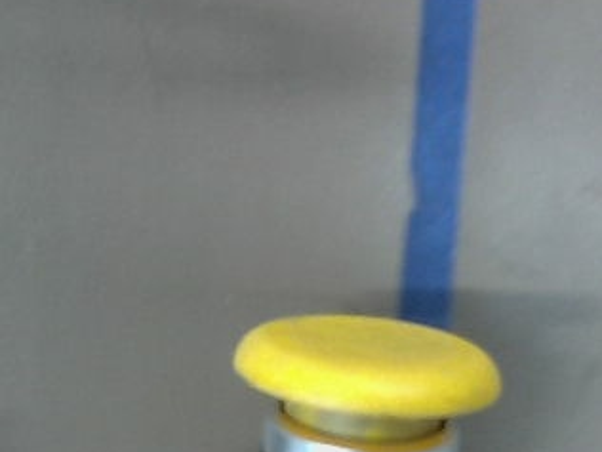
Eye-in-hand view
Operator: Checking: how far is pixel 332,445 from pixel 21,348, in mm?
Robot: 84 mm
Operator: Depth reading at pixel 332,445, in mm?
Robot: 133 mm
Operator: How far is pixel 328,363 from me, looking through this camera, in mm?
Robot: 138 mm
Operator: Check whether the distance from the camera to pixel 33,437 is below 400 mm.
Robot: yes
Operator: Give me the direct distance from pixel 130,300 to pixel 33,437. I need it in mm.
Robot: 37 mm
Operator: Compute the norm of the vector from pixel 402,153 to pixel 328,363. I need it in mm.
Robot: 71 mm
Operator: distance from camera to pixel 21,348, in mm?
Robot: 186 mm
